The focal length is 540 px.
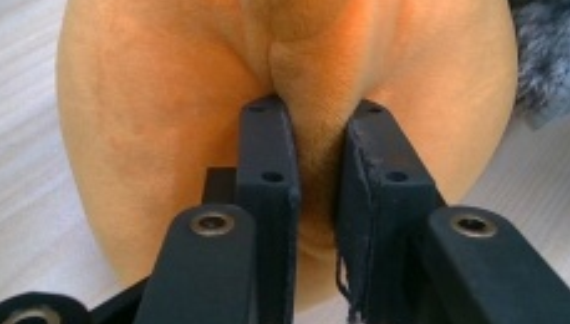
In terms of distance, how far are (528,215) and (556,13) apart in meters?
0.090

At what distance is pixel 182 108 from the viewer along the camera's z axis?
10.2cm

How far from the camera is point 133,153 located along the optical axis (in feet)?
0.361

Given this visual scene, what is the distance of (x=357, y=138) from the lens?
0.294 ft

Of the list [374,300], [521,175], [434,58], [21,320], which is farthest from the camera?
[521,175]

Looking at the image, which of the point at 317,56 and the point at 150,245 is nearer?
the point at 317,56

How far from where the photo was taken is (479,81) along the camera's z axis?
0.376 feet

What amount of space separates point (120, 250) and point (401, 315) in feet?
0.238

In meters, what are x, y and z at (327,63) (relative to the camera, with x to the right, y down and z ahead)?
(0.007, -0.017, 0.092)

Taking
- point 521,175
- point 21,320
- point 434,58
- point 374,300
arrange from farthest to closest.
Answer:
point 521,175 > point 434,58 > point 374,300 > point 21,320

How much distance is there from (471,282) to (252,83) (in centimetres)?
5.5

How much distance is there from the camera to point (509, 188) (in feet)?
0.740

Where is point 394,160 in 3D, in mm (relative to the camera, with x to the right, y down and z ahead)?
(17, 0, 83)

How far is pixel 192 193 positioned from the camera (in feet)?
0.365

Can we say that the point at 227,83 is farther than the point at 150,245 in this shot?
No

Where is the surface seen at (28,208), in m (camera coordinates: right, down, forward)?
(-0.086, 0.015, 0.179)

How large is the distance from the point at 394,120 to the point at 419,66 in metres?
0.017

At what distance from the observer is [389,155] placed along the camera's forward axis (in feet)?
0.277

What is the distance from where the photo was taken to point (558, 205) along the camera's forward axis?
0.226 m

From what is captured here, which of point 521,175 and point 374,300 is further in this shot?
point 521,175

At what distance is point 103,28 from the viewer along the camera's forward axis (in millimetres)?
99

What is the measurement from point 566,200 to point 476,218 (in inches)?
7.00

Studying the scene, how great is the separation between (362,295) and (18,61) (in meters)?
0.182
